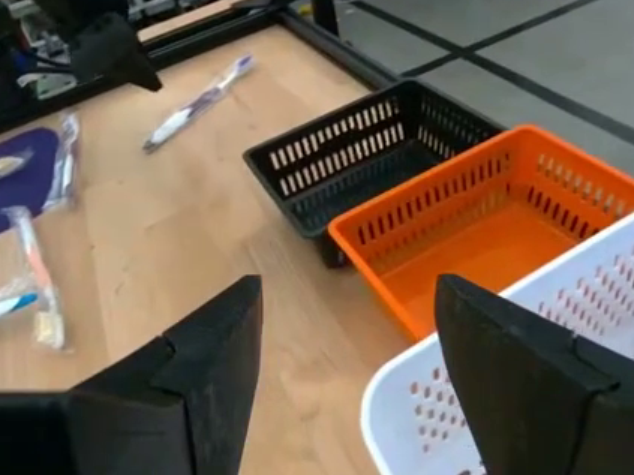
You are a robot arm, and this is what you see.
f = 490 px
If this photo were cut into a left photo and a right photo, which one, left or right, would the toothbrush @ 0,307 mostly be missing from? Right
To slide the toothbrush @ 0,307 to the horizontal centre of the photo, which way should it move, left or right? Right
